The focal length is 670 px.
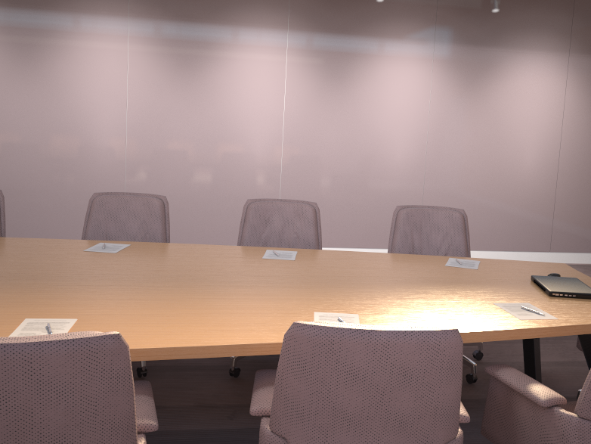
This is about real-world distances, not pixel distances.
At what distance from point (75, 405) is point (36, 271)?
1.53 m

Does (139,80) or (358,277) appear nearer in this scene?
(358,277)

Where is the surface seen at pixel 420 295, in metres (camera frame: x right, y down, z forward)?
(0.54, 0.32, 2.89)

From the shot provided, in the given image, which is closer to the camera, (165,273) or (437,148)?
(165,273)

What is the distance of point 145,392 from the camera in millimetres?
2095

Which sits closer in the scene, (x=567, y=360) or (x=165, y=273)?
(x=165, y=273)

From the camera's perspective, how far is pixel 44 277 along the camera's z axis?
2897 mm

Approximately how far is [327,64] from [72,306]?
488cm

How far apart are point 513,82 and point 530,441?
18.3ft

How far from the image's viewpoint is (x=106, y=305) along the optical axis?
99.7 inches

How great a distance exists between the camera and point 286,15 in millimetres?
6711

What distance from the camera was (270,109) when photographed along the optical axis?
22.4 ft

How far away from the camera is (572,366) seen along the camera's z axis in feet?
14.0

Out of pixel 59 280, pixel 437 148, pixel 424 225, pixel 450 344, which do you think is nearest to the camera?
pixel 450 344

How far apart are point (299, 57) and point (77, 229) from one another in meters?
2.82

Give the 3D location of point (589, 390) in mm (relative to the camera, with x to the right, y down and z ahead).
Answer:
(912, 524, 2061)

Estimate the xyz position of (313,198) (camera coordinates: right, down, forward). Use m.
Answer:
(0.19, -0.25, 7.05)

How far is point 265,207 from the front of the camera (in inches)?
168

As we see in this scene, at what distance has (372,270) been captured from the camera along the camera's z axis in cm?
333

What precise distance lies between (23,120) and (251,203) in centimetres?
336

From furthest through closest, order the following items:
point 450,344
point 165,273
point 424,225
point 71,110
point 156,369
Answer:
point 71,110 > point 424,225 > point 156,369 > point 165,273 > point 450,344

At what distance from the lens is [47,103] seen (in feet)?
21.5

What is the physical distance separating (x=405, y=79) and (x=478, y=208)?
1632mm
